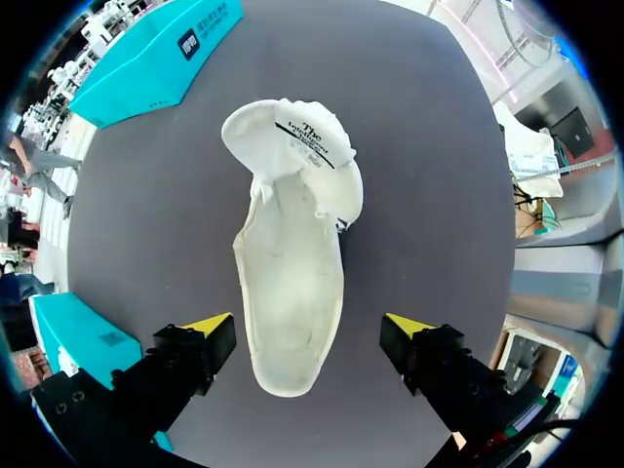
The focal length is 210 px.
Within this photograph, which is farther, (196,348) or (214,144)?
(214,144)

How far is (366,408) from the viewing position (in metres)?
0.22

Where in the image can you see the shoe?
(292, 292)

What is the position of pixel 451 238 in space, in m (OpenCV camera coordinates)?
(0.200, -0.001, 0.242)

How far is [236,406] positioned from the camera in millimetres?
220

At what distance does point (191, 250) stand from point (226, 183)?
0.10 m

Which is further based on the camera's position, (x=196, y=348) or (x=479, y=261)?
(x=479, y=261)

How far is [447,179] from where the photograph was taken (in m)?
0.25

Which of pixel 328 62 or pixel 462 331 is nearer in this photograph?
pixel 462 331

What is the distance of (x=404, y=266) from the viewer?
0.781 feet

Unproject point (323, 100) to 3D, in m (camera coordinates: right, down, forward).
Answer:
(0.019, -0.200, 0.251)

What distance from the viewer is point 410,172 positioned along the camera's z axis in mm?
246

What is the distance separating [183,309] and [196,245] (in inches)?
3.57

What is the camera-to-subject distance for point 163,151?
0.24m

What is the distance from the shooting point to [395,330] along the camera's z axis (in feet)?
0.28

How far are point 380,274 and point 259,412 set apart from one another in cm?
27.1

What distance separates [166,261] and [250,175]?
16.4cm

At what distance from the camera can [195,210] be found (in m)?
0.24
